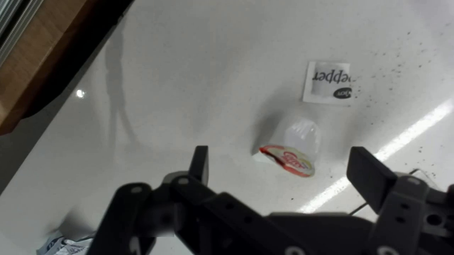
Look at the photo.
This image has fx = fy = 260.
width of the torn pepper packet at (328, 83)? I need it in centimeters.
2.8 centimeters
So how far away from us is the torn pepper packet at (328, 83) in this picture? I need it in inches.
6.4 inches
